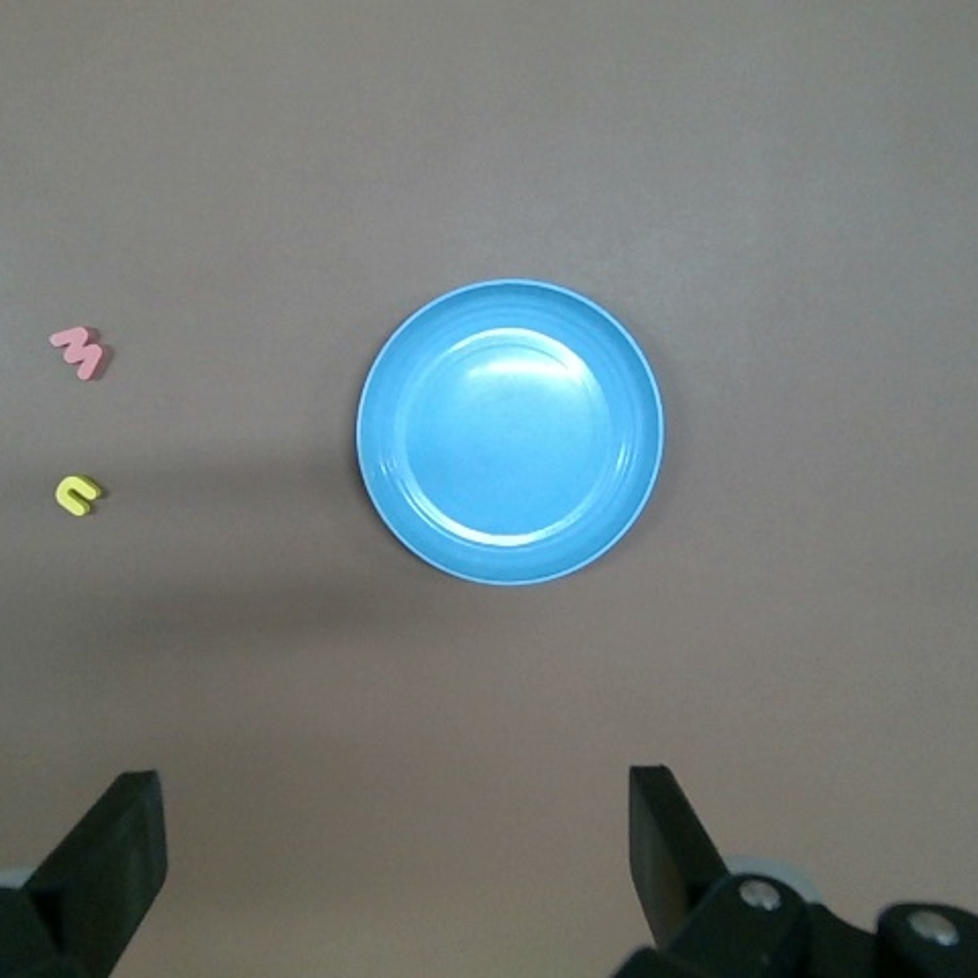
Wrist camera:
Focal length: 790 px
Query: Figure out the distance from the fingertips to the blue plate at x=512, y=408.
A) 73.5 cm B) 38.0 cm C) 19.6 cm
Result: B
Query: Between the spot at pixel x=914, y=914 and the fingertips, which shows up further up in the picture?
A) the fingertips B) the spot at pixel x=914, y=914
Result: A
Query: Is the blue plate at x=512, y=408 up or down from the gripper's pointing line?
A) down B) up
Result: B
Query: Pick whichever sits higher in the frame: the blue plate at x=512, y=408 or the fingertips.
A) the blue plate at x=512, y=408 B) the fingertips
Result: A
